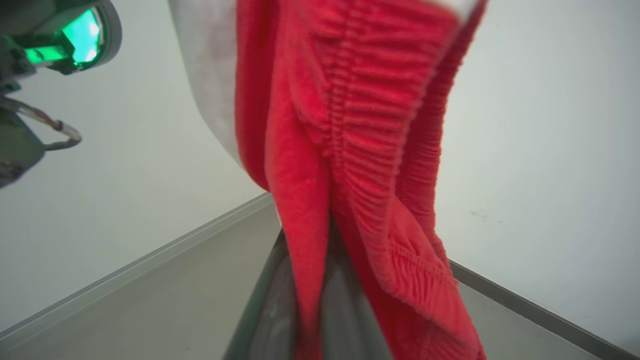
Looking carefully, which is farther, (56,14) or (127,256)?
(127,256)

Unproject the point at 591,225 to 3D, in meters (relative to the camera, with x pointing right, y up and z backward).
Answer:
(0.443, -0.045, -0.375)

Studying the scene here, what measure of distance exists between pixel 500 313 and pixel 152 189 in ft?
2.95

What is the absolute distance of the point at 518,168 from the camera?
0.42m

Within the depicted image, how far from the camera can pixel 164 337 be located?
506 millimetres

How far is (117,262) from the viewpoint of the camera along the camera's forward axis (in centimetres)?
62.6

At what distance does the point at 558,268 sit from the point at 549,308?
0.351 feet

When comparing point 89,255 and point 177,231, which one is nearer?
point 89,255

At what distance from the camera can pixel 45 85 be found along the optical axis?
43.9cm

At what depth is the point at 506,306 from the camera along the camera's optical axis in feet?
1.79

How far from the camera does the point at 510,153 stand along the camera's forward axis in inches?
16.70

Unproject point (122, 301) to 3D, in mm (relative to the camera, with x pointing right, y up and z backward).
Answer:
(-485, -256, -589)

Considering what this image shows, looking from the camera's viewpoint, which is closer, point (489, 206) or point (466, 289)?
point (489, 206)

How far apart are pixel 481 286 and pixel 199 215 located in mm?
783

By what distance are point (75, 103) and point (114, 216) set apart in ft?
0.86

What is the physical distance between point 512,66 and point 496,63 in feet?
0.08

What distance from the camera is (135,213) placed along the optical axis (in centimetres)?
61.9

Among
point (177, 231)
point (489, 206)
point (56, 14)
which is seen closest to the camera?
point (56, 14)

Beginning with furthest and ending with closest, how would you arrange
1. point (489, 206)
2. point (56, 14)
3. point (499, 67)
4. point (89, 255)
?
1. point (89, 255)
2. point (489, 206)
3. point (499, 67)
4. point (56, 14)

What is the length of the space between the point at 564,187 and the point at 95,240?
971 mm

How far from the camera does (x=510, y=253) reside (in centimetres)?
49.7

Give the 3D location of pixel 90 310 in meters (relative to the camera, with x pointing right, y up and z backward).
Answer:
(-0.557, -0.274, -0.573)

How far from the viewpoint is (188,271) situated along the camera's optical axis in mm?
662
